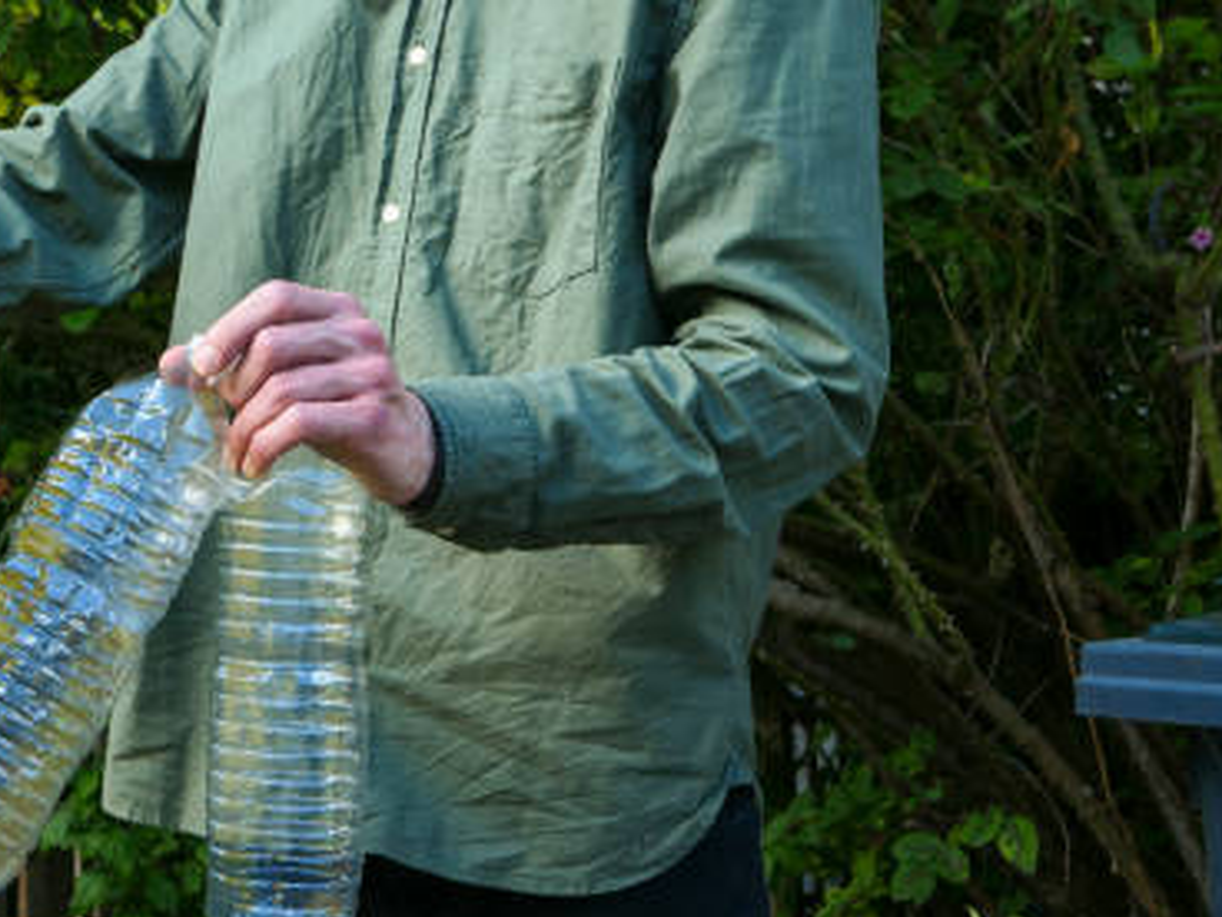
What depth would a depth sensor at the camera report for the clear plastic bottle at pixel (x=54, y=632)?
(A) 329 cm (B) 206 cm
B

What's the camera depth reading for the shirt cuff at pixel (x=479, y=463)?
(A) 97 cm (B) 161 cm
B

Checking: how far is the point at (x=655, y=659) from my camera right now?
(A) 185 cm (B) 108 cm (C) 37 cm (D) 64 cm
A

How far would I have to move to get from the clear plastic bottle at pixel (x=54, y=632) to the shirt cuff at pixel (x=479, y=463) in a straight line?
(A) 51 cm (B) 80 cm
A

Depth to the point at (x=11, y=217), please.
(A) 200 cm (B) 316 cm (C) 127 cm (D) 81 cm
A

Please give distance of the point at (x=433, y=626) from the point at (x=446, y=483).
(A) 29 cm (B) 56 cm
A

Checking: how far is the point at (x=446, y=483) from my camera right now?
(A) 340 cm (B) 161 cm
B

